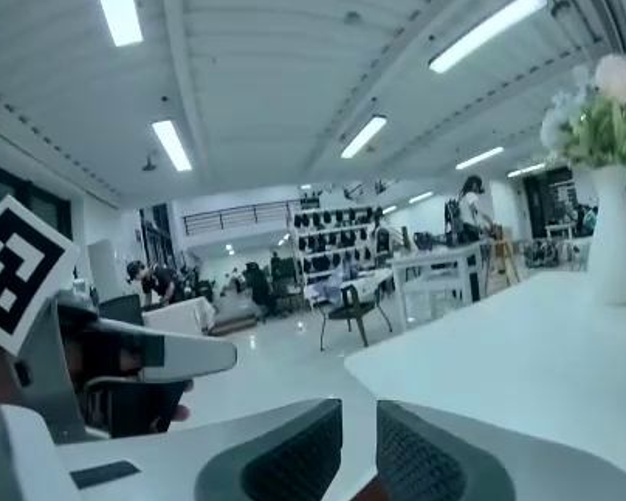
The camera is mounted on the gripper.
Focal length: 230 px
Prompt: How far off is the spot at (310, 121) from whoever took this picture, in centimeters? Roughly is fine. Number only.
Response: 334

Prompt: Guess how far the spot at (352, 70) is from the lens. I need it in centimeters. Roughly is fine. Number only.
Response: 233

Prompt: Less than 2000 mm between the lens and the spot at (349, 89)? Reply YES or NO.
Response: NO

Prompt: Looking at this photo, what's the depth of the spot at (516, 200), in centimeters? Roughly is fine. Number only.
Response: 345

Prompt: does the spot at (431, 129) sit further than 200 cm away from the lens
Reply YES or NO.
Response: YES

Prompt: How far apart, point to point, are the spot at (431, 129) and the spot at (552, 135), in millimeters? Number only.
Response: 4269

